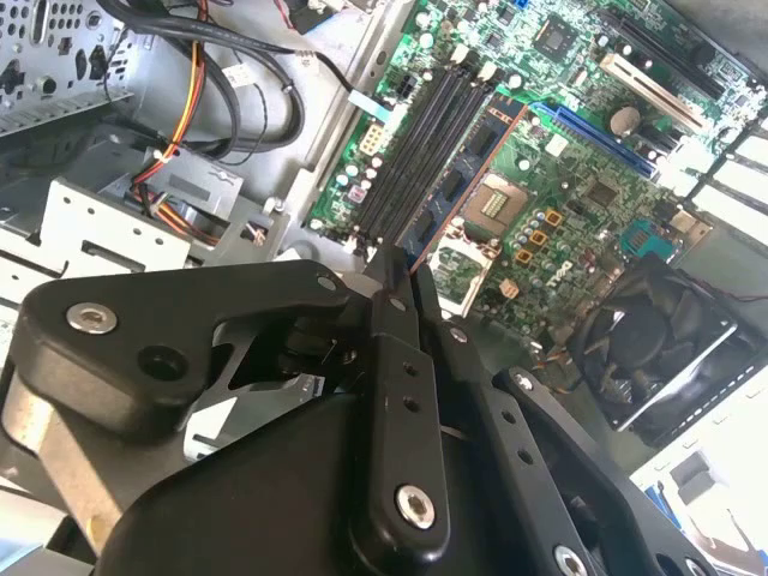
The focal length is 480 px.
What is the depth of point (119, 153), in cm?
30.2
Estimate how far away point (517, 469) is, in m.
0.07
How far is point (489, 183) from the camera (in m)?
0.35
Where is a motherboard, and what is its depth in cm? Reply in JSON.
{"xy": [534, 147], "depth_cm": 34.0}
